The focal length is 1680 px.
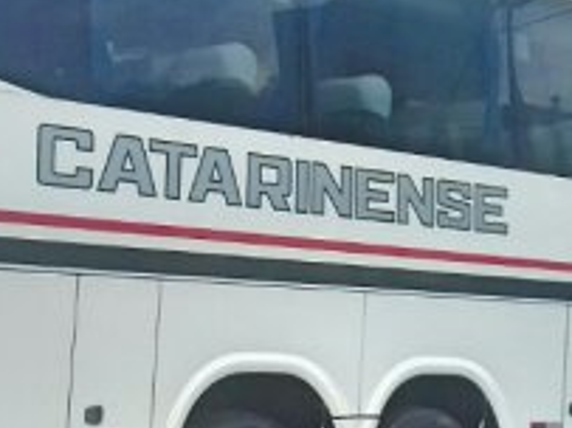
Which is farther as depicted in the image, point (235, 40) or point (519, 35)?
point (519, 35)

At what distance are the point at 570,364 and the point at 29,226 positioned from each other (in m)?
4.14

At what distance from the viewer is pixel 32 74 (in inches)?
287

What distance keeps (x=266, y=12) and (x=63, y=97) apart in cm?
153

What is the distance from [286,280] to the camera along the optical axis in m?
8.38

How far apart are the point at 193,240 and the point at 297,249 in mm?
718

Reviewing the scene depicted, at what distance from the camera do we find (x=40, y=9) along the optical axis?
24.2ft

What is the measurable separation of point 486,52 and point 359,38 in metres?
1.12

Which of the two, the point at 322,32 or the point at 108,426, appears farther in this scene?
the point at 322,32

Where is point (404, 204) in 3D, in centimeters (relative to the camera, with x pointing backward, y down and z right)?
(-908, -5, 64)

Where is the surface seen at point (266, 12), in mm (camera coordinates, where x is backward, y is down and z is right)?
(-8547, -1029, -101)

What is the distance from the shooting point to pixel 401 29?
9.33 m

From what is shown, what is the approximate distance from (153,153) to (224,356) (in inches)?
41.7

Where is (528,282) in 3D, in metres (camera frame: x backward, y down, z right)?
(-9.87, 0.40, 1.42)

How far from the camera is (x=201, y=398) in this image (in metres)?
8.03

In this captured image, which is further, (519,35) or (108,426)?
(519,35)

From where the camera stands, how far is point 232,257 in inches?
319

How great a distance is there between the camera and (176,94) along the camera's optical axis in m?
7.95

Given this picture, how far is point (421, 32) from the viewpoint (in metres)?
9.45

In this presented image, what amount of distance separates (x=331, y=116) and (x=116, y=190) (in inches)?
62.1

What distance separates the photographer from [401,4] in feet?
30.7
